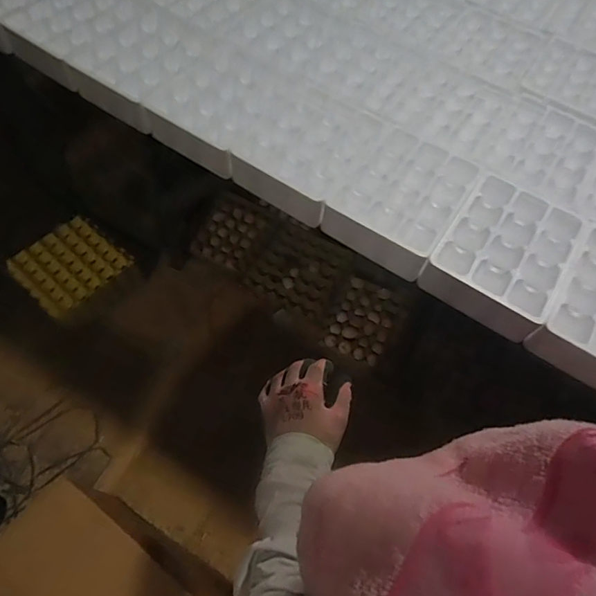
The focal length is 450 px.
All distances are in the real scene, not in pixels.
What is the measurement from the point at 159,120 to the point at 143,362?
81.6 centimetres

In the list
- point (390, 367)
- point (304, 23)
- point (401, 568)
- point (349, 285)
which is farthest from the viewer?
point (349, 285)

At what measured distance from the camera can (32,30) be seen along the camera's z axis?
87.4 centimetres

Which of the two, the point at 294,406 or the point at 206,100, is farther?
the point at 206,100

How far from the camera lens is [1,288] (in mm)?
1371

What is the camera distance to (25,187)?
1.453m

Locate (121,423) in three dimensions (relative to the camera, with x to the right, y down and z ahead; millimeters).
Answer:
(-521, 370, 1319)

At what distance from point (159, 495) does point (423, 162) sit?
1078 mm

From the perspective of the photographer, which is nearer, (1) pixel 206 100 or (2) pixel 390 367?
(1) pixel 206 100

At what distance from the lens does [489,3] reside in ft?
3.478

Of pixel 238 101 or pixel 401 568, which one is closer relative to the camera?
pixel 401 568

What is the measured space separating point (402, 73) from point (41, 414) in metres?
1.371

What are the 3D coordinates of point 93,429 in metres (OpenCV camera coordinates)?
(-0.612, 0.395, 1.340)

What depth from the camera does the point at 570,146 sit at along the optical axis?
2.641 ft

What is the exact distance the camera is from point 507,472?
0.198 meters

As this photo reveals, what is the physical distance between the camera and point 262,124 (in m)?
0.814

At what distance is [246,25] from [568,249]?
77.3 centimetres

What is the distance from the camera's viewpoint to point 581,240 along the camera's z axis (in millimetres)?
698

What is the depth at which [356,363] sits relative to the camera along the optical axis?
1.419 metres

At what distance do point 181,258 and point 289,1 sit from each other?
82.8 cm

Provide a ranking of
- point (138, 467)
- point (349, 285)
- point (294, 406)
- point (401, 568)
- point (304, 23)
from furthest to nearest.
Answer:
point (349, 285), point (138, 467), point (304, 23), point (294, 406), point (401, 568)

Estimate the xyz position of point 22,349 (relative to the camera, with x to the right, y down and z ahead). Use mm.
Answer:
(-885, 165, 1440)

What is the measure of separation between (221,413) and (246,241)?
28.00 inches
